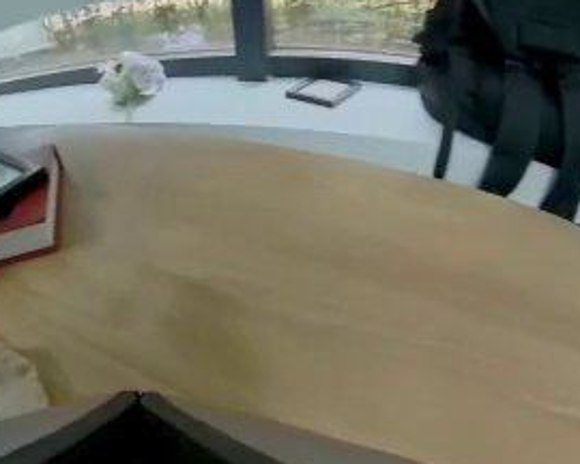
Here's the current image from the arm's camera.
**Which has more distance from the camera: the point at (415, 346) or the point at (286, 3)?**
The point at (286, 3) is more distant.

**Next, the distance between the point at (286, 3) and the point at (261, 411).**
Looks like 838 millimeters.

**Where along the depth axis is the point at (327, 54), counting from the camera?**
Depth: 752 millimeters.

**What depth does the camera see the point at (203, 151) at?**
I'd estimate 368 millimeters.

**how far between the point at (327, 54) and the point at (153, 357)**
I'd say 774 millimeters.

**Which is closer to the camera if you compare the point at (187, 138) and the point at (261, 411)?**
Looks like the point at (261, 411).

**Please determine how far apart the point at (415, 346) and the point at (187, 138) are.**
Roughly 333 millimeters in a straight line.

